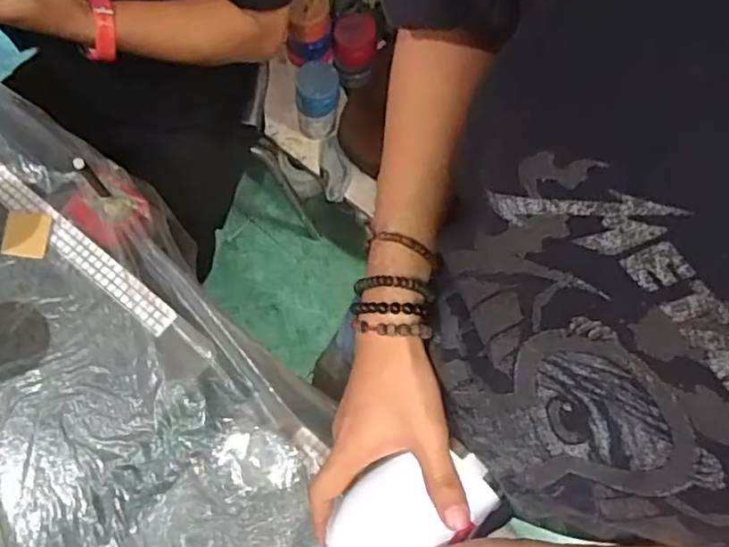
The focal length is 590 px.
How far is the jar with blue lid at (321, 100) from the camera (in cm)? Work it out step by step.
Opposite edges: (318, 60), (318, 139)
Real span ≈ 17.3 cm
Span in pixels = 139 - 60 = 79 px
Distance from the camera = focal length × real span / span in pixels = 590 × 17.3 / 79 = 129.2 cm
